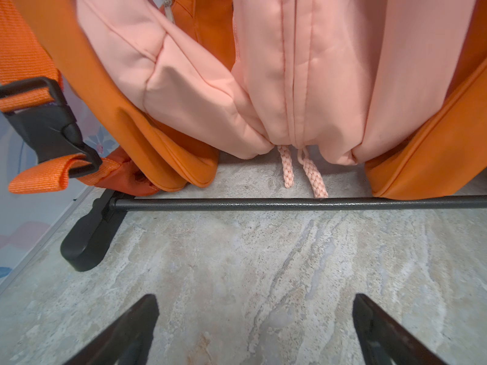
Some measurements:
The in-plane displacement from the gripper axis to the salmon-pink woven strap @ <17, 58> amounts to 16.0 centimetres to the left and 9.8 centimetres up.
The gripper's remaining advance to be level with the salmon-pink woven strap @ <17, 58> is 9.7 centimetres.
